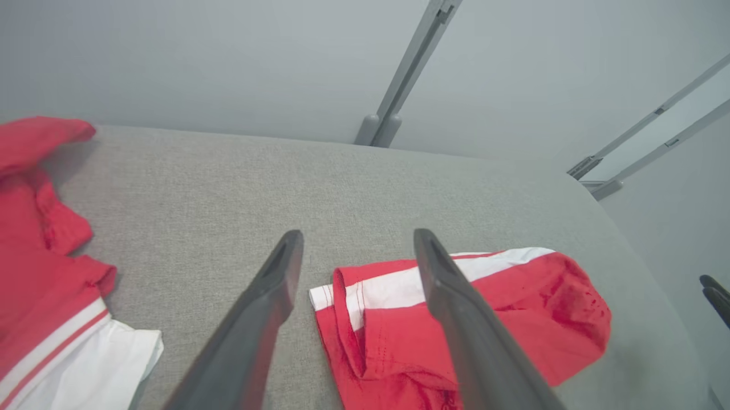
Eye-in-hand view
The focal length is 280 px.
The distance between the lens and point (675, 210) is 90.9 cm.
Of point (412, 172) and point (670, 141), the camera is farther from point (670, 141).
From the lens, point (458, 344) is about 6.9 cm away.
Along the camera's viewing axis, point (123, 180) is 26.3 cm out.
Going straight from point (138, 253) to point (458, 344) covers 26.7 cm.
